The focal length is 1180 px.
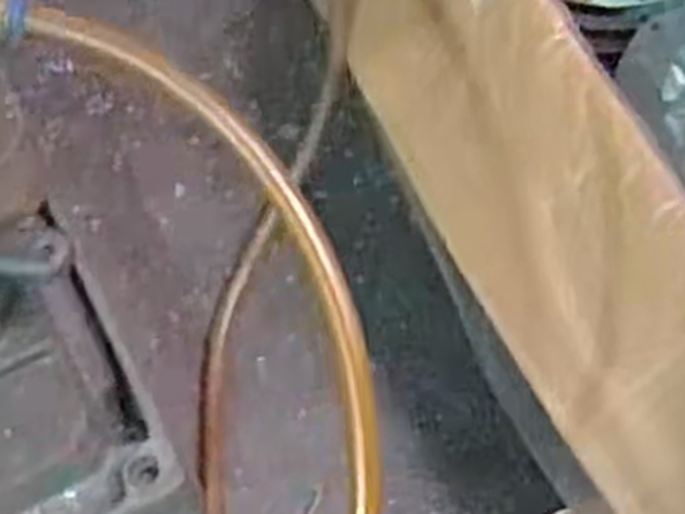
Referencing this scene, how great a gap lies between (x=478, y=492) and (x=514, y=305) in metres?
0.156

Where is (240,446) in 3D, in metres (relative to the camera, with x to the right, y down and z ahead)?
(-0.058, 0.108, 0.679)

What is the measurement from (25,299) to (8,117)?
0.855 ft

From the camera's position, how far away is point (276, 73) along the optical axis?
0.781 metres

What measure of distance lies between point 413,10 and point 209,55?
255 mm

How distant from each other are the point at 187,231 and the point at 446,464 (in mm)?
215

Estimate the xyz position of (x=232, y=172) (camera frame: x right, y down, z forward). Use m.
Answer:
(-0.068, -0.053, 0.745)

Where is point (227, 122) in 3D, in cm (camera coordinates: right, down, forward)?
(-4.0, -4.7, 41.5)

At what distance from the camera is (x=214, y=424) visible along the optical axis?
68.2cm

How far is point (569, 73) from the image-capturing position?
540 millimetres

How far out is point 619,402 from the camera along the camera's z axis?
524mm

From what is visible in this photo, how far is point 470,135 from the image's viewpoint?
582mm

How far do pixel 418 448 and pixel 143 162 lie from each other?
256mm

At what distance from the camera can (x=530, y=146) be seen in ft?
1.827

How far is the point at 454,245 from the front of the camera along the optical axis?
59.0 cm

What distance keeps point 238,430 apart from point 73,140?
230 millimetres

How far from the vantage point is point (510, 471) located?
67.9cm

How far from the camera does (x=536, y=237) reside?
55.4 cm
